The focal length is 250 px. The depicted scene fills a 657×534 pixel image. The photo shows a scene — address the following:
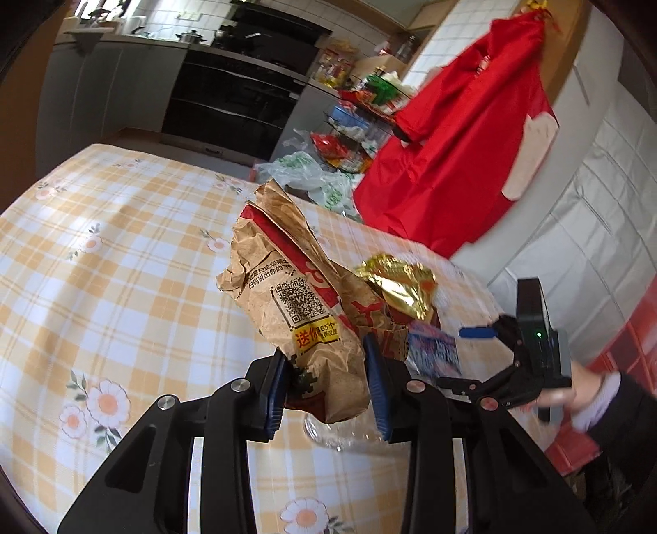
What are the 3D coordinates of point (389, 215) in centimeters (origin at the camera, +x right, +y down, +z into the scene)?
(16.8, -15.5, 65.4)

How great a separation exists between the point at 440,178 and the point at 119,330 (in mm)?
605

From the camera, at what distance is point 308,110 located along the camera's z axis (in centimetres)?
147.4

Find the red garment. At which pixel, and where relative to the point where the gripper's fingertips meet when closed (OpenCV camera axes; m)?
(451, 164), offset (0.279, -0.277, 0.345)

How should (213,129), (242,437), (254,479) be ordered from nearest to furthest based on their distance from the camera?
(242,437) → (254,479) → (213,129)

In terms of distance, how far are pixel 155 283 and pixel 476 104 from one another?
0.653m

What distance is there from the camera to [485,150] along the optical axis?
0.449 metres

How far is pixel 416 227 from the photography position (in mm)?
602

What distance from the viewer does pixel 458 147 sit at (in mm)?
458

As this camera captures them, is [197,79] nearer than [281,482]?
No

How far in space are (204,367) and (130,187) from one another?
304mm

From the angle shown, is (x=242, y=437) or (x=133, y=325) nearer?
(x=242, y=437)

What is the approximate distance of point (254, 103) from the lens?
139.8 cm

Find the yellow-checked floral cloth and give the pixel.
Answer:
(102, 287)

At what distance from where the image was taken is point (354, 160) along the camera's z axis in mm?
1241

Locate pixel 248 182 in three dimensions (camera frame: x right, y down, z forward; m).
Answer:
(-0.153, -0.176, 0.456)

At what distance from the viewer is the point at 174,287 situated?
22.1 cm

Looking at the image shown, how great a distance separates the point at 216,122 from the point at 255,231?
1.819 m

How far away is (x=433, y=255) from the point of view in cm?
62.8
